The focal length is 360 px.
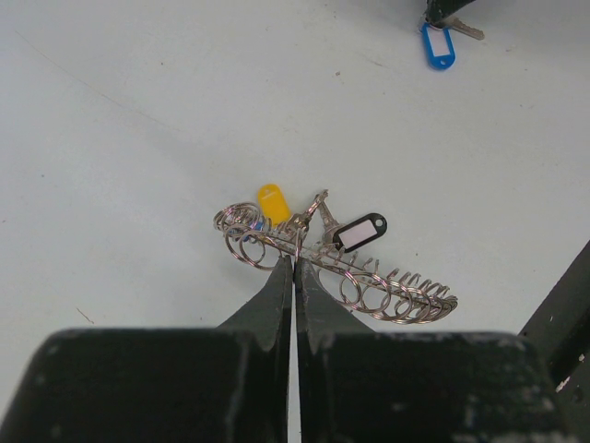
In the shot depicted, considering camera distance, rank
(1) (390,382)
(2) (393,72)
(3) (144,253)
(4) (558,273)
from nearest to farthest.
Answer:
(1) (390,382) < (4) (558,273) < (2) (393,72) < (3) (144,253)

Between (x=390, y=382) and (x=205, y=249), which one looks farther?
(x=205, y=249)

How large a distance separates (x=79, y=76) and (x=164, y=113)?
0.373 feet

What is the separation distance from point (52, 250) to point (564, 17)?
1.691ft

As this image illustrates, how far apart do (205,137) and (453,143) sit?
225mm

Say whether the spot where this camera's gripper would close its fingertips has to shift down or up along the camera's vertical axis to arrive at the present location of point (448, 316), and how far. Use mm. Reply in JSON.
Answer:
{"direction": "down", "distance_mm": 56}

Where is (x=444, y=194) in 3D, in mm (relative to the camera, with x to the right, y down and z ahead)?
(122, -25, 299)

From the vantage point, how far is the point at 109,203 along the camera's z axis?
1.171 ft

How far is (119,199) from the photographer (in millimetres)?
355

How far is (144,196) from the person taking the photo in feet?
1.150

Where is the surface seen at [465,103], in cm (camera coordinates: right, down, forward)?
(14.2, -10.2, 30.4)

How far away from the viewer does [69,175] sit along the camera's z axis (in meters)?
0.369

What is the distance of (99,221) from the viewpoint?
35.7cm

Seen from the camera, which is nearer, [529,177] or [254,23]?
[529,177]

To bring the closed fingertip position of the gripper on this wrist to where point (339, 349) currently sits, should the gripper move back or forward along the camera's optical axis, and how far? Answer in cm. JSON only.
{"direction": "back", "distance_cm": 11.5}

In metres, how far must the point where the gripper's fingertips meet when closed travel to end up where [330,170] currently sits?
0.184

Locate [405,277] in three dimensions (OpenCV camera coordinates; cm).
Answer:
(8.7, 4.3, 29.4)

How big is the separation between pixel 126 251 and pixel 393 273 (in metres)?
0.250

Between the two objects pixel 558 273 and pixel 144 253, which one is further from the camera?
pixel 144 253

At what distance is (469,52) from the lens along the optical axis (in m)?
0.308

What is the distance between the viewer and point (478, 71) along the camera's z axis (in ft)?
0.999

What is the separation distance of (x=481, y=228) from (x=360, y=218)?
9.7 centimetres

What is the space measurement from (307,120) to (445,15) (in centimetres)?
14.1

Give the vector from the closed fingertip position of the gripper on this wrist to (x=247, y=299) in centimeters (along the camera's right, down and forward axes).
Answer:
(-4.3, 4.9, 17.1)

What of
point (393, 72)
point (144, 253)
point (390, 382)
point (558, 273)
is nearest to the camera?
point (390, 382)

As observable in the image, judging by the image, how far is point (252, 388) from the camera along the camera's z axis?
4.5cm

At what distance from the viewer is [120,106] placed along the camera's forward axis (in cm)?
36.7
